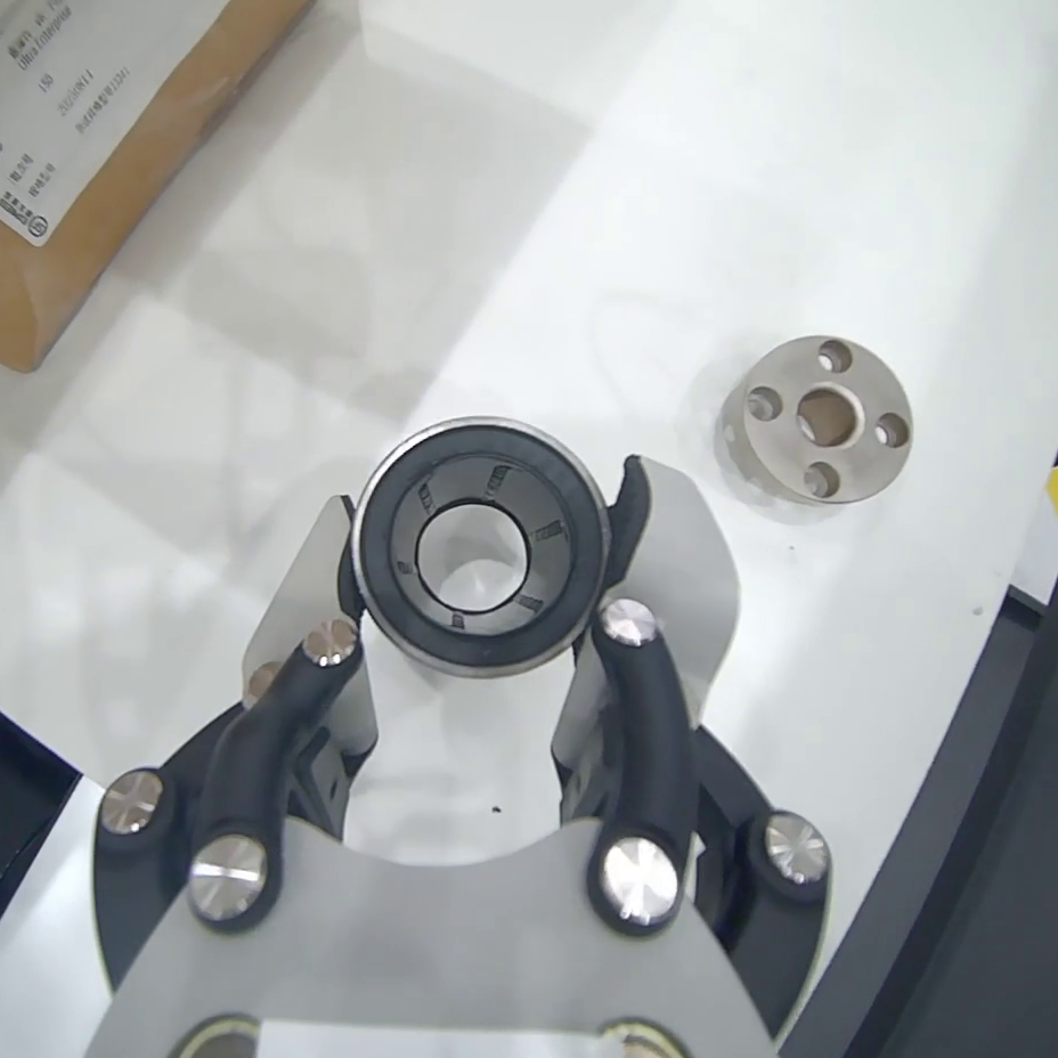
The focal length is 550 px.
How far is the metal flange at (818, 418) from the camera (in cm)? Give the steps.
Real size ≈ 5.5 cm
Edges: (818, 336), (818, 502)
Size in the image = 502 - 336 = 166 px
Depth = focal length × real size / size in the image = 550 × 5.5 / 166 = 18.2 cm
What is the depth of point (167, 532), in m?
0.201
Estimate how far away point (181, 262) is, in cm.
21.5
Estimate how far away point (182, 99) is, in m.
0.200
